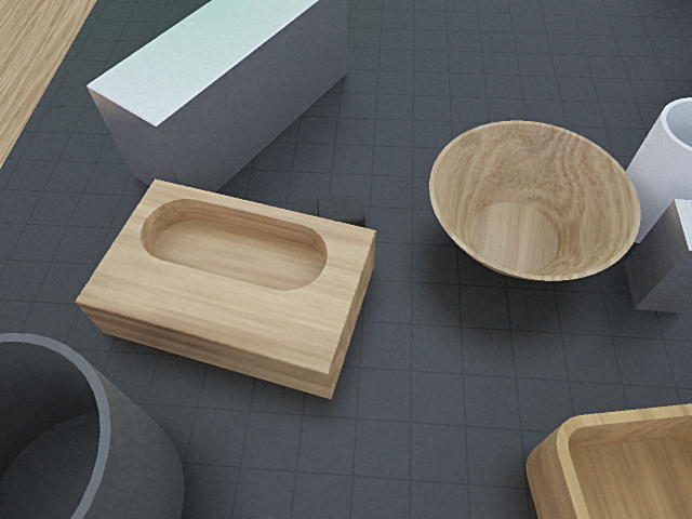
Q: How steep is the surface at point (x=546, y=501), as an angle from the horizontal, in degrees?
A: 90°
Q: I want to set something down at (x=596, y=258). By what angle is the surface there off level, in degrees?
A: 58°
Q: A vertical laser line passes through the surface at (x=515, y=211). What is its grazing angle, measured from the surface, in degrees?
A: 90°
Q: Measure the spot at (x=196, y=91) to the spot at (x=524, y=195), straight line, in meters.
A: 0.18 m
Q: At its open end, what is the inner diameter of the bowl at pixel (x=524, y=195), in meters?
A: 0.09 m
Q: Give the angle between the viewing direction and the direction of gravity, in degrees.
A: 33°
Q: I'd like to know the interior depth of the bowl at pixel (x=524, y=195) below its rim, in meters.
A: 0.04 m
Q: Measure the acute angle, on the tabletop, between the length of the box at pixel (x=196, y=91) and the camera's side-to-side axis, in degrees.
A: 54°
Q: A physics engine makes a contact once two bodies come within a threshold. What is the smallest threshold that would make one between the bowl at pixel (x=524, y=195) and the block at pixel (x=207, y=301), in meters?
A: 0.03 m
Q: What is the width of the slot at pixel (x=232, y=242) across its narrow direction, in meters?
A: 0.04 m
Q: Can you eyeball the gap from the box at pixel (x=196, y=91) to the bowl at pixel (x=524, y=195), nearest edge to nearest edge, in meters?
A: 0.10 m
